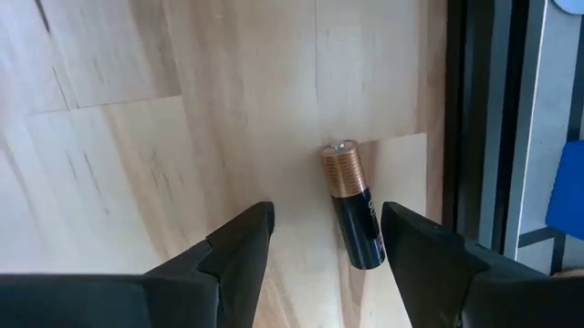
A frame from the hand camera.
Looking at the copper-and-black battery, how wide is it (mm)? 13
Need to know how long the copper-and-black battery is before moving on. In mm, please. 49
For the log: distance between the copper-and-black battery seen at (352, 204) and the black frame rail seen at (473, 137) (mm)? 56
What's the camera's distance to the black frame rail (mm)? 114
